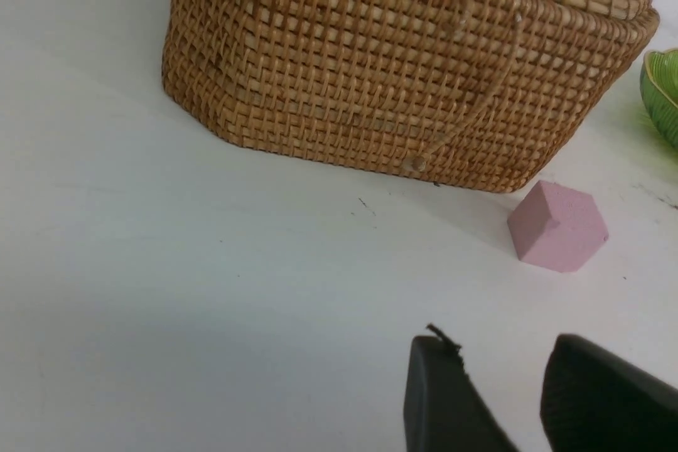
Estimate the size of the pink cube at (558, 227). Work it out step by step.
Real size ≈ 4.8 cm
Edge pixels: (546, 267), (570, 189)
Size in the image = √((570 − 546)² + (267 − 189)²) = 82 px
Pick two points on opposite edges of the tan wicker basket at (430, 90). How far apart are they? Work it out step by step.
Real size ≈ 24.4 cm
Edge pixels: (170, 96), (601, 96)
Size in the image = 601 − 170 = 431 px
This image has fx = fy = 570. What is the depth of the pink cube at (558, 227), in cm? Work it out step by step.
Depth = focal length × real size / size in the image = 570 × 4.8 / 82 = 33.4 cm
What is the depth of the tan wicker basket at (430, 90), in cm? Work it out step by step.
Depth = focal length × real size / size in the image = 570 × 24.4 / 431 = 32.3 cm
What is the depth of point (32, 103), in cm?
30.0
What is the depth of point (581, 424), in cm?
10.5
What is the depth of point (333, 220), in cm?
30.5
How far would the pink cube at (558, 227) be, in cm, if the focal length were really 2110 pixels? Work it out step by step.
Depth = focal length × real size / size in the image = 2110 × 4.8 / 82 = 123.5 cm
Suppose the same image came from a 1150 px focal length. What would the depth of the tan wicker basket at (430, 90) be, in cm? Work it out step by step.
Depth = focal length × real size / size in the image = 1150 × 24.4 / 431 = 65.1 cm
